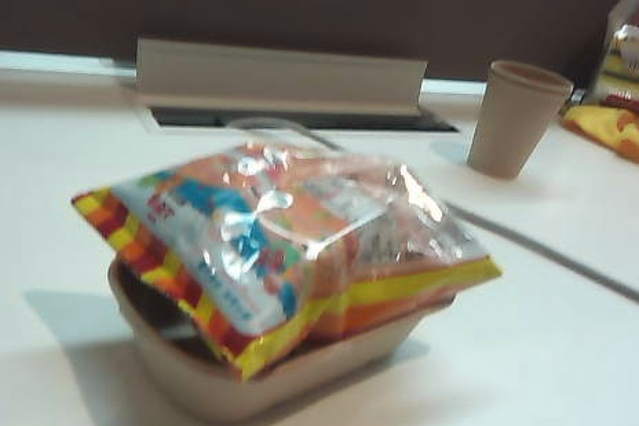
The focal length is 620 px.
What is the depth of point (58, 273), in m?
0.375
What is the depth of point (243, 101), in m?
0.710
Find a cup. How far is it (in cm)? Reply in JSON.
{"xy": [526, 97], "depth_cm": 58.9}
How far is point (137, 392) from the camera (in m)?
0.305
